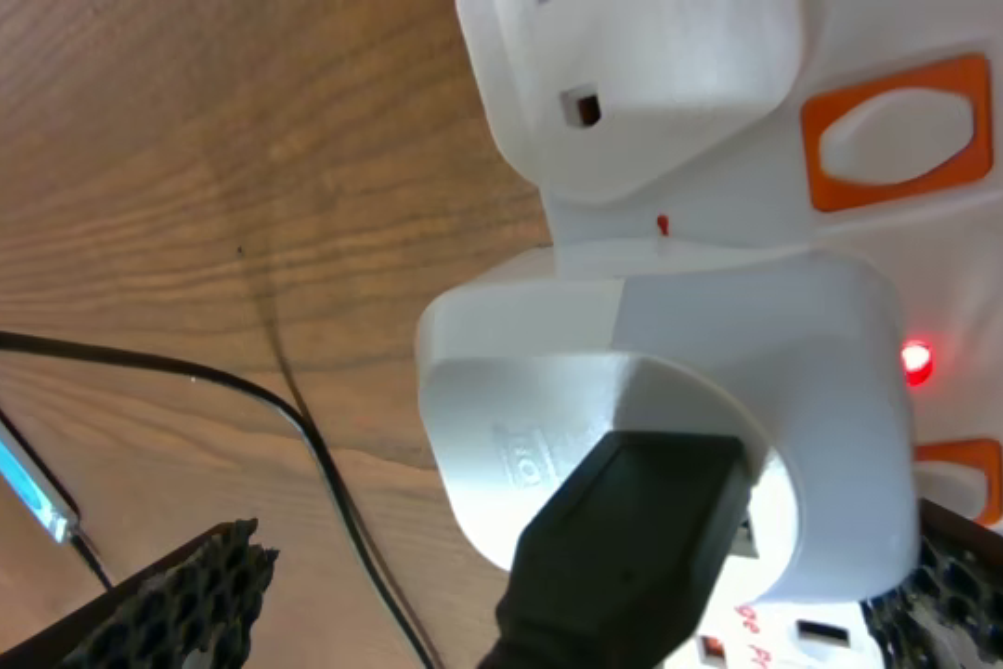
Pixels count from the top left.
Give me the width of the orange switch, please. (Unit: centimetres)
1.5 cm
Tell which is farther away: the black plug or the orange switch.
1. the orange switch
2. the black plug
1.
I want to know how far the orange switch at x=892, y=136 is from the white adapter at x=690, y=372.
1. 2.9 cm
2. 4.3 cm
2.
